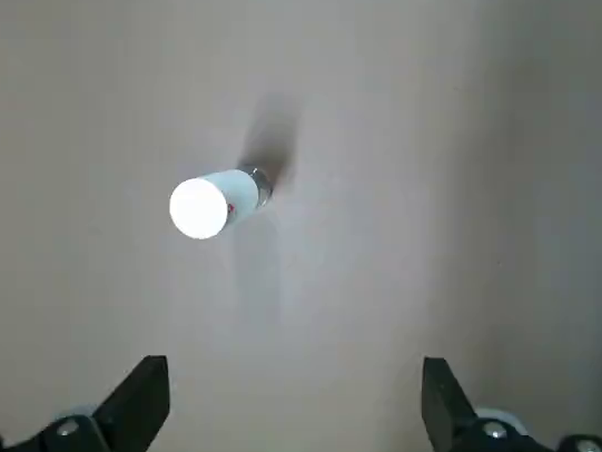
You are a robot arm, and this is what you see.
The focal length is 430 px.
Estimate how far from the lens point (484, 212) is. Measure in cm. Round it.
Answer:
I'd estimate 55 cm.
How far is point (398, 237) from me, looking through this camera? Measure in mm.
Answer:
It's about 575 mm away.
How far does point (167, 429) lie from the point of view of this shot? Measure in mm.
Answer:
Maybe 694 mm.
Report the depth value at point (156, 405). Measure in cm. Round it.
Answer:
14 cm, roughly.
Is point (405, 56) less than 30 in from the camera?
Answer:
Yes.
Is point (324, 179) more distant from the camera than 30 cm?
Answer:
Yes.
